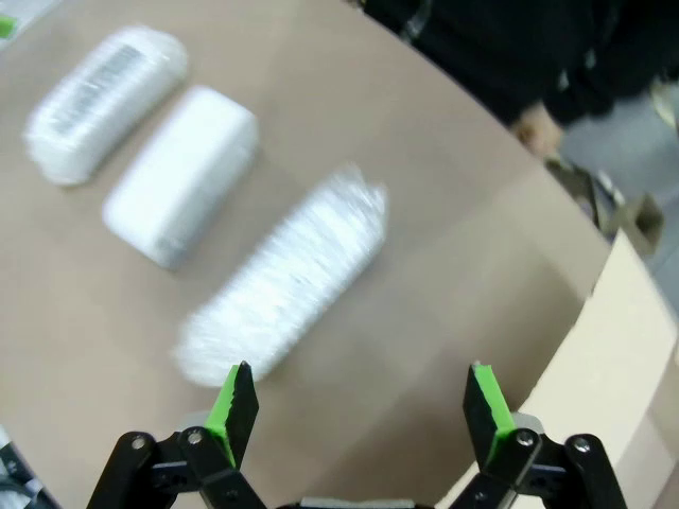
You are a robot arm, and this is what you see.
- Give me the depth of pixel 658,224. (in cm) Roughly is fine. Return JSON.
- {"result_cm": 130}
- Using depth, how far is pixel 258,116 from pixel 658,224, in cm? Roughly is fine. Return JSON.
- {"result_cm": 179}
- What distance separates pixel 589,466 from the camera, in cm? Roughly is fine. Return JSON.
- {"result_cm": 7}
